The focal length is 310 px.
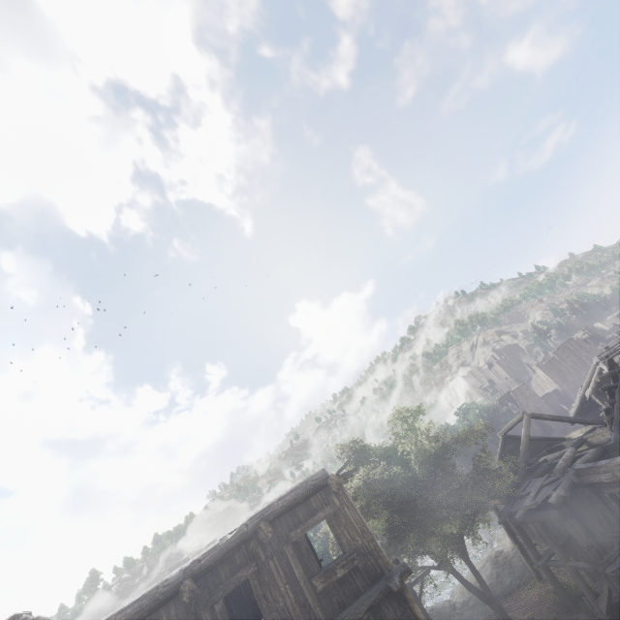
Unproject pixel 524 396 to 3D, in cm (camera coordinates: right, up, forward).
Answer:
(4482, -1811, 6475)

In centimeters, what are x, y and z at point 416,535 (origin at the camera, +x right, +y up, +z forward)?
(596, -1265, 1741)

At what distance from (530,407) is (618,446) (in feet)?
188

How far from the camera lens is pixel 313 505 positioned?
879cm

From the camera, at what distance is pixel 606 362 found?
1605 cm

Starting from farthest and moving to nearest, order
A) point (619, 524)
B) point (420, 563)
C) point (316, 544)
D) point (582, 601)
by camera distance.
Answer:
point (316, 544), point (420, 563), point (582, 601), point (619, 524)

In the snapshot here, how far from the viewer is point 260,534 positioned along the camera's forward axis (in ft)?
27.3

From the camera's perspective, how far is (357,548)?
8.23 metres

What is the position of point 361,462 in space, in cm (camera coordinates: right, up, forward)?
(386, -1135, 2306)

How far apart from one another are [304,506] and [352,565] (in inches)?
70.4

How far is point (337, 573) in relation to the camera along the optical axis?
7.87 metres

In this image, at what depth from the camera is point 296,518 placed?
8602mm

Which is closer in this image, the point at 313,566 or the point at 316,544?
the point at 313,566

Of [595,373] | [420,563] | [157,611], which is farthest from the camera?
[420,563]

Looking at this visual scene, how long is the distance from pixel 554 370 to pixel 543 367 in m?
2.25

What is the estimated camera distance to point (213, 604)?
298 inches

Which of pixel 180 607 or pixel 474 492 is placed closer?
pixel 180 607

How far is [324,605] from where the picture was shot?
7594 millimetres

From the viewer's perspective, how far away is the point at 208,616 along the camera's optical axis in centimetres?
748

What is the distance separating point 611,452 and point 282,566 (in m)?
18.9

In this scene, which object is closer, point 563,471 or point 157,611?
point 157,611

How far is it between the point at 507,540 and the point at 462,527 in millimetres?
12416

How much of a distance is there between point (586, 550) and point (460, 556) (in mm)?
7676
